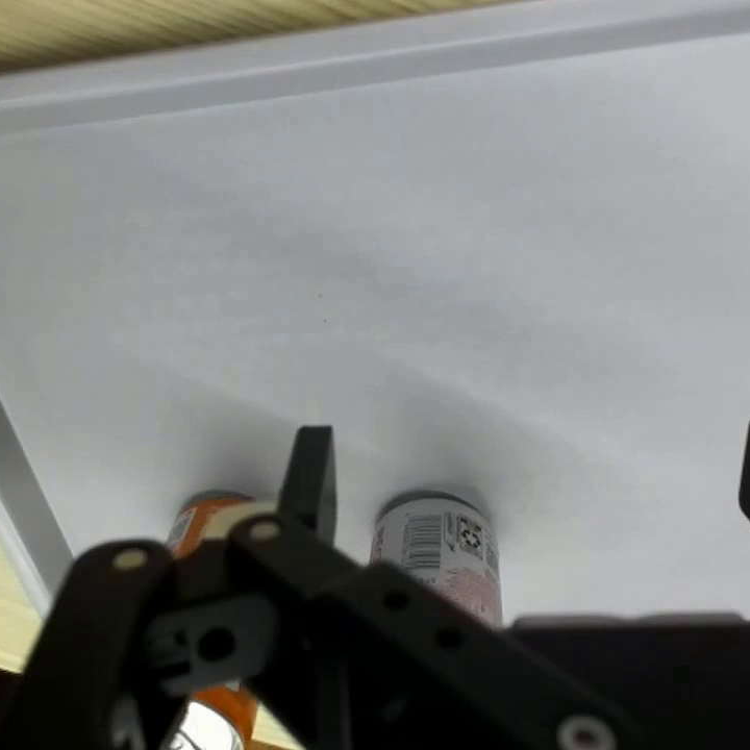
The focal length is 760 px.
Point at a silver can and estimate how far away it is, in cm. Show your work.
Position in the image: (433, 538)
Endpoints: (384, 511), (498, 574)
Span in pixels = sqrt((498 - 384)**2 + (574 - 511)**2) = 130 px
Physical span ~ 5.7 cm
Distance = focal length * physical span / span in pixels = 760 * 5.7 / 130 = 33.3 cm
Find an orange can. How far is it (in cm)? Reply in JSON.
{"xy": [225, 704], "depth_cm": 25.9}
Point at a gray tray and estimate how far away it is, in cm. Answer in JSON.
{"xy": [526, 235], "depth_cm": 27.4}
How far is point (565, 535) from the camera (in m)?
0.342
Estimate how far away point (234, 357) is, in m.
0.308
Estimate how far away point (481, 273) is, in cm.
28.3
